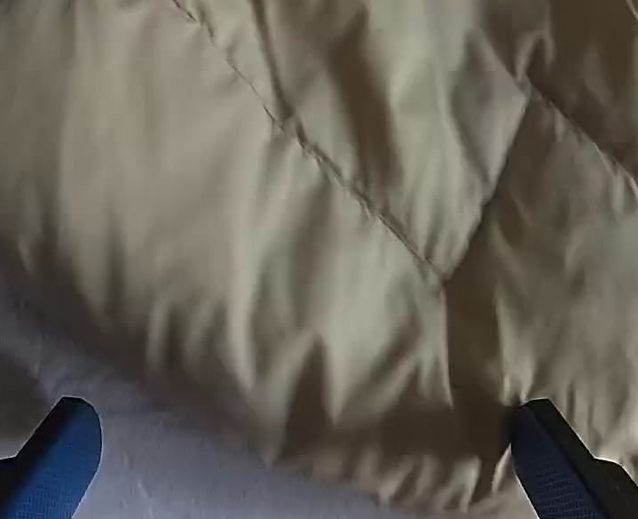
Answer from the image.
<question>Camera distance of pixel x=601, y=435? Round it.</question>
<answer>Around 0.13 m.</answer>
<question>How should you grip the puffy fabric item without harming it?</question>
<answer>Pinch a loose fold gently and lift slowly so the seams don't get pulled or torn.</answer>
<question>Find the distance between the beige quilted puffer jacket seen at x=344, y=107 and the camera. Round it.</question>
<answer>Around 0.11 m.</answer>
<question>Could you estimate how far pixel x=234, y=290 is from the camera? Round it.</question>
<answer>Around 0.10 m.</answer>
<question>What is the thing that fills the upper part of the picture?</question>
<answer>A beige quilted fabric item</answer>
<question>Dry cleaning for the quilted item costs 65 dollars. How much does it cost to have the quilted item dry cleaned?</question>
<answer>Dry cleaning it costs 65 dollars.</answer>
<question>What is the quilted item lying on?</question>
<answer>A pale, greyish-white surface</answer>
